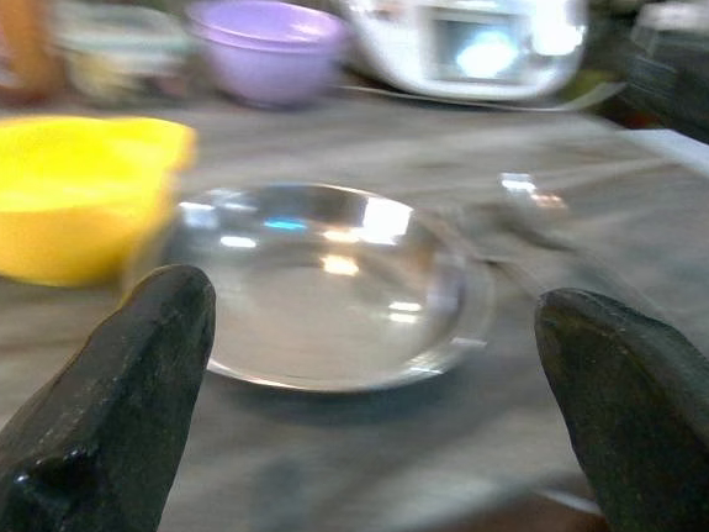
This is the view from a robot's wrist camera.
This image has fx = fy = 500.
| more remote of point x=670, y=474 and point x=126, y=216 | point x=126, y=216 |
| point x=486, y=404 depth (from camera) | 8.8 inches |
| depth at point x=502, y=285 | 11.6 inches |
